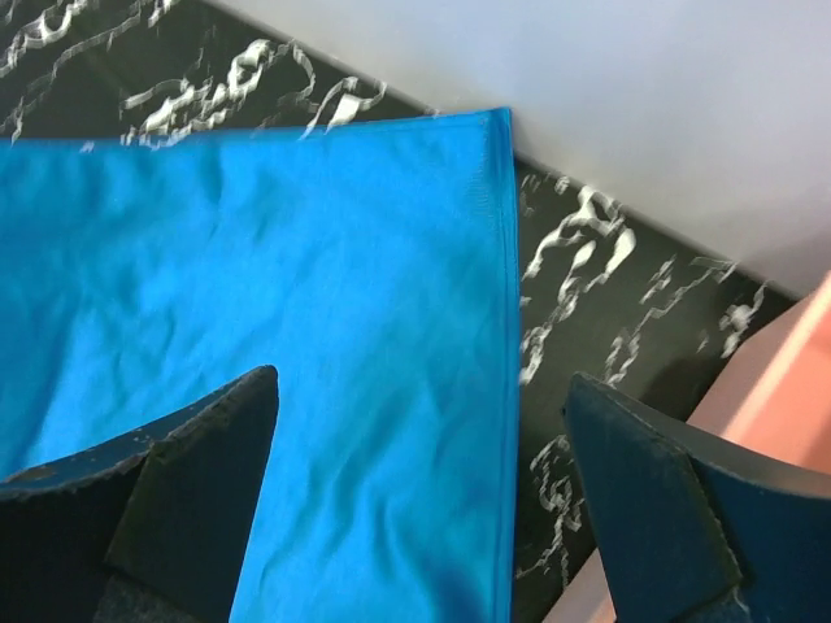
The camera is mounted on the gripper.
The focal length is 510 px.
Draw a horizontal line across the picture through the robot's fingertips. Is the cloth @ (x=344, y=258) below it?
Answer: No.
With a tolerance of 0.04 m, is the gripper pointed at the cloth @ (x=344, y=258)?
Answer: No
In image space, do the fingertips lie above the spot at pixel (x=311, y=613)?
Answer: Yes.
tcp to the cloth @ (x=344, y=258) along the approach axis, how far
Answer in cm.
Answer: It's 11.3 cm.
